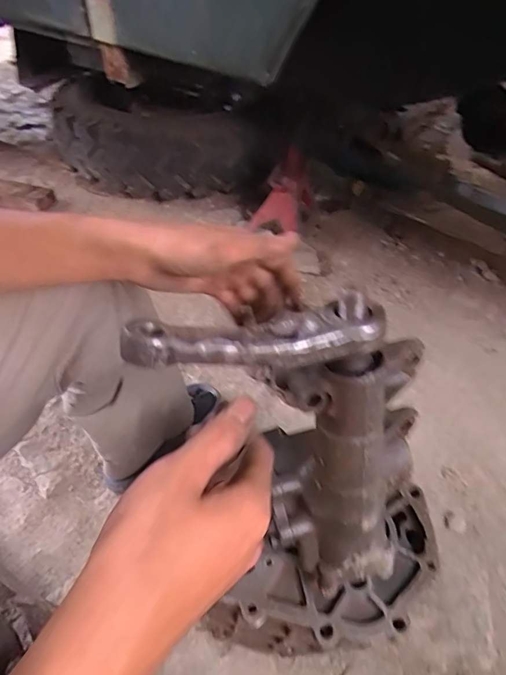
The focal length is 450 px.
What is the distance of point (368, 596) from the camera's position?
17.55 inches

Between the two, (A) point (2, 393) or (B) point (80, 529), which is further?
(B) point (80, 529)

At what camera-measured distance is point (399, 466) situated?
44.4 centimetres

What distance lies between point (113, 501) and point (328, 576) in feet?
1.53

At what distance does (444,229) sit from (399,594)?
1167mm

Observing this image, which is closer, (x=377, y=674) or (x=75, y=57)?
(x=377, y=674)

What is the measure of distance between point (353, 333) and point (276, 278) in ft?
0.31

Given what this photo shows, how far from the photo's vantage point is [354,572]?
0.42 meters

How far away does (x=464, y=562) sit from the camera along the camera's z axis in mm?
698

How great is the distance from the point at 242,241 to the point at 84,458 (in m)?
0.65

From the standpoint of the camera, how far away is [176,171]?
1198 mm

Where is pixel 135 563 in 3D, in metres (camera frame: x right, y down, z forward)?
(-0.046, 0.089, 0.176)

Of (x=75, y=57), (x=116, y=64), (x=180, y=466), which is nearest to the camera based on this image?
(x=180, y=466)

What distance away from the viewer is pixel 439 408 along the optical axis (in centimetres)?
89.0

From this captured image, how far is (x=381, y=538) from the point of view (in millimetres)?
416

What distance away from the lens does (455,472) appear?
0.81 metres

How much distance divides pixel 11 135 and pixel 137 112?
2.038 feet

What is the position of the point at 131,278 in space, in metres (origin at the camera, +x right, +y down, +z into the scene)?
(-0.094, -0.046, 0.344)

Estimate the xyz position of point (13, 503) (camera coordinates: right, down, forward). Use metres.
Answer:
(-0.402, 0.280, 0.749)

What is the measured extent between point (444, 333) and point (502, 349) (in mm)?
126

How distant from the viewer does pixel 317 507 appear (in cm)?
38.6

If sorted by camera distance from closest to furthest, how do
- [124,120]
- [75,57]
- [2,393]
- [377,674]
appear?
[2,393]
[377,674]
[75,57]
[124,120]
